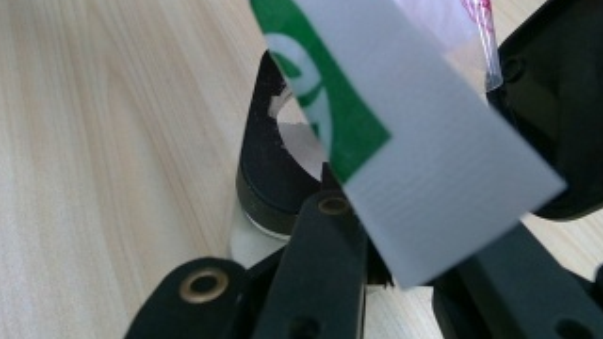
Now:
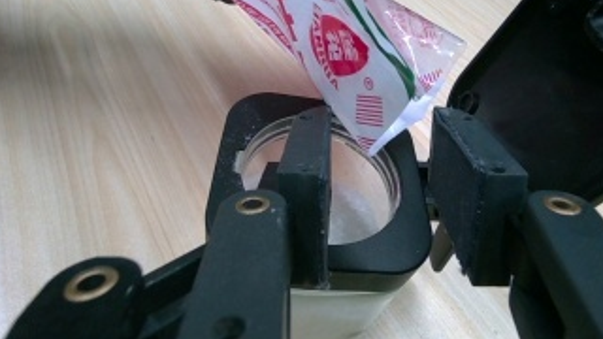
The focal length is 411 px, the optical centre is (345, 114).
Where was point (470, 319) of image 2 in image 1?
hidden
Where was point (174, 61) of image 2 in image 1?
[192, 2]
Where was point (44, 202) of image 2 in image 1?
[57, 134]
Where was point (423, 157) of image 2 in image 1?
hidden
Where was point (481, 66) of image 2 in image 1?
[532, 31]
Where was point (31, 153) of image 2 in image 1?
[43, 83]
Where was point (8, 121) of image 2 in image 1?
[19, 48]
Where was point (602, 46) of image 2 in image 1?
out of view
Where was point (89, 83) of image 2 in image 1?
[103, 17]
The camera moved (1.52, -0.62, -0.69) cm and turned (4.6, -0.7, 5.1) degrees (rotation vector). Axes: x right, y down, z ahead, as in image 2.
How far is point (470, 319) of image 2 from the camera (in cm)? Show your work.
In image 1: hidden, so can't triangulate
Depth ≈ 20.6 cm
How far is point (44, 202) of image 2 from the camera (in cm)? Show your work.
In image 1: (57, 134)
Lens distortion: small
Corrected for the turn = (57, 134) rotated by (-4.6, 0.7, -5.1) degrees = (66, 192)
Disparity in x = 66 − 44 = 22 px
Pixels from centre = 66 − 345 = -279 px
Depth = (focal length × move right − pixels from centre × move ahead) / disparity = (411 × 1.52 − (-279) × (-0.69)) / 22 = (624.72 − 192.51) / 22 = 432.21 / 22 = 19.6 cm
